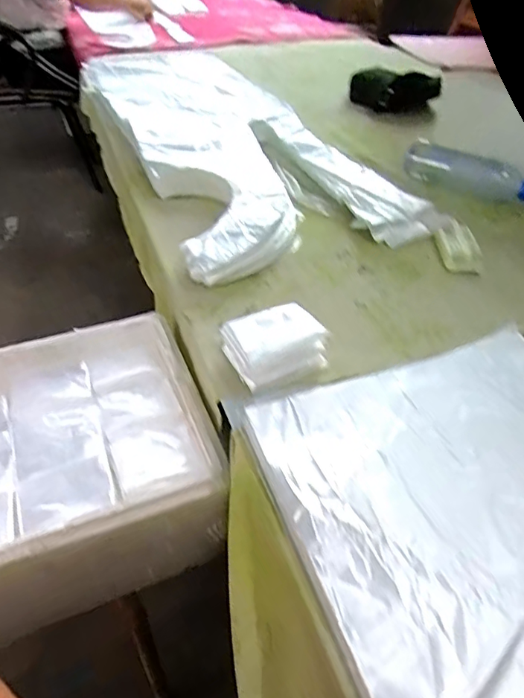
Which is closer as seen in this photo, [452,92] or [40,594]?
[40,594]

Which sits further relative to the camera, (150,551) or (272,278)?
(272,278)

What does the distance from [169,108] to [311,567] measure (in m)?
0.97

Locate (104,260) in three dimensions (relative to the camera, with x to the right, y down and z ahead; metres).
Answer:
(-0.581, -0.328, 1.823)

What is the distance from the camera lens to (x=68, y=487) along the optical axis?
464 mm

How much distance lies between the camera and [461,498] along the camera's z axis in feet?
1.25

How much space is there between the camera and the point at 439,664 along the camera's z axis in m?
0.30

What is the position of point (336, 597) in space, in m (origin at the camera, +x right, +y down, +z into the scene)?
(0.049, 0.164, 0.325)

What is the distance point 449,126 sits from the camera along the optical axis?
3.144ft

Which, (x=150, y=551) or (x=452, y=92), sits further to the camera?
(x=452, y=92)

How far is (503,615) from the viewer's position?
1.041ft

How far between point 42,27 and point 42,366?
1.81 m

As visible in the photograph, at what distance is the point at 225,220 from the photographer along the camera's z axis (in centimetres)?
63.4

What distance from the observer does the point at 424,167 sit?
82.2 centimetres

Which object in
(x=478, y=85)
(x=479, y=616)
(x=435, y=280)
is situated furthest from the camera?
(x=478, y=85)

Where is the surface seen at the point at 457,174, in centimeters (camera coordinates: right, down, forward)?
(31.7, -28.3, 80.0)

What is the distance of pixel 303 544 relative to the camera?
0.35 meters

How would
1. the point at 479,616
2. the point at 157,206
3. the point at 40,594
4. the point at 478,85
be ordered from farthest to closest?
1. the point at 478,85
2. the point at 157,206
3. the point at 40,594
4. the point at 479,616

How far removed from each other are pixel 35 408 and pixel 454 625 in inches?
17.56

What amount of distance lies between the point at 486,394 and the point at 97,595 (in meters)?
0.43

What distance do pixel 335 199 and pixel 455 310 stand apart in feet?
0.91

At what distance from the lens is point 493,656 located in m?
0.30

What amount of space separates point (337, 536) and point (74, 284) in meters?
1.63
